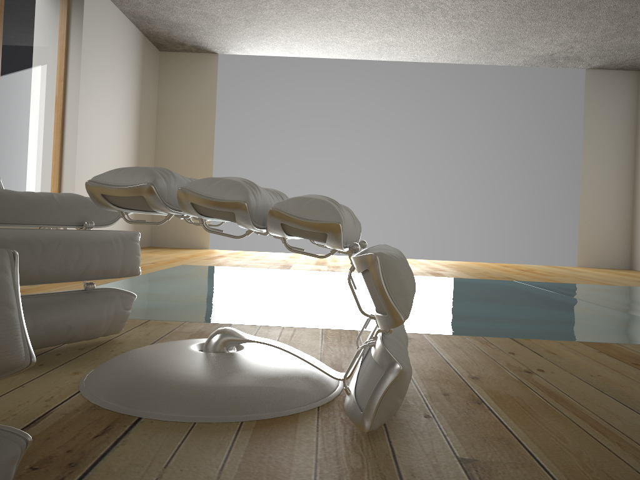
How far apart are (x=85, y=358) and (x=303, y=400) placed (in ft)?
1.96

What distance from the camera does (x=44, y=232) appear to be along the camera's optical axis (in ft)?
4.18

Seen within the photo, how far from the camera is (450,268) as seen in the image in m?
5.38

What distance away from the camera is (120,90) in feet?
18.8

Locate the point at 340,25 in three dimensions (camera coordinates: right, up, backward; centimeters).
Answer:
(21, 206, -576)

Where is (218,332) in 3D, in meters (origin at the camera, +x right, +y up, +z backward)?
(-0.22, -0.23, -1.18)

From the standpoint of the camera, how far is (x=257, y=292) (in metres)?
2.73

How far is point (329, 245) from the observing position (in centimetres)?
94

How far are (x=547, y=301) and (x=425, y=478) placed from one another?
243 cm

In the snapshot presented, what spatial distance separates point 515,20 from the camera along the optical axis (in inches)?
214

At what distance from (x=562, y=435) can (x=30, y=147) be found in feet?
14.6

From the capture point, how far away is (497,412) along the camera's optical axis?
3.47 ft

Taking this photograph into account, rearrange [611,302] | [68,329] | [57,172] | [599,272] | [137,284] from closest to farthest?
[68,329]
[137,284]
[611,302]
[57,172]
[599,272]

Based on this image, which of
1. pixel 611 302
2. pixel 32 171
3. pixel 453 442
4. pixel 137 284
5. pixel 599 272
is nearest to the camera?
pixel 453 442

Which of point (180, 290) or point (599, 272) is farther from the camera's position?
point (599, 272)

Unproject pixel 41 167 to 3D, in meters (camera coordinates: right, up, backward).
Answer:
(-2.28, 0.46, -4.54)

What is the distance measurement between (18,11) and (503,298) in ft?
13.0

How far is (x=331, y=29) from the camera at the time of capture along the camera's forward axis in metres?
5.89

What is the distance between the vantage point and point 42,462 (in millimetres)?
752

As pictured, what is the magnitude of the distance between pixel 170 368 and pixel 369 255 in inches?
18.2

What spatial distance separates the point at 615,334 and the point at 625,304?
3.64ft

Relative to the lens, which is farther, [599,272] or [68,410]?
[599,272]

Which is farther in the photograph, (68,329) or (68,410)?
(68,329)
